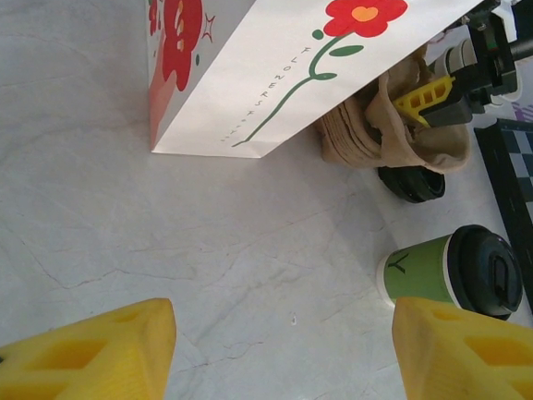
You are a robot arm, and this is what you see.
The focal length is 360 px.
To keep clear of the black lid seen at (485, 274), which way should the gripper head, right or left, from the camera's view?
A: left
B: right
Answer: A
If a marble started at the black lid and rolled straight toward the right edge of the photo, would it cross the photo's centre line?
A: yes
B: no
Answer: B
